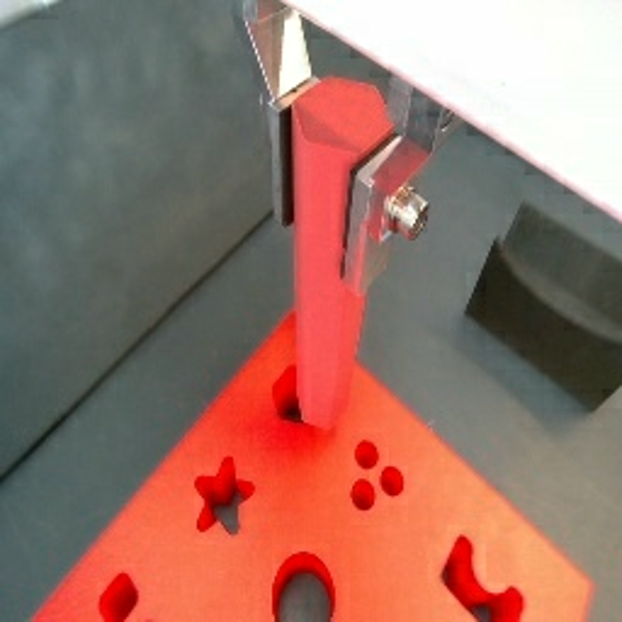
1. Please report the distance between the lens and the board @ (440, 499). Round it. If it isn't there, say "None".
About 24cm.
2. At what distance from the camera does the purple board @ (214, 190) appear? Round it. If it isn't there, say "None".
None
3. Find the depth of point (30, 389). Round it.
About 30cm.
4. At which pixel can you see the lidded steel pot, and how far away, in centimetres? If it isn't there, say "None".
None
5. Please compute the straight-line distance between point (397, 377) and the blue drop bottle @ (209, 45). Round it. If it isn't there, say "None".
None
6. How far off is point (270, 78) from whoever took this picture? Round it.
About 13cm.
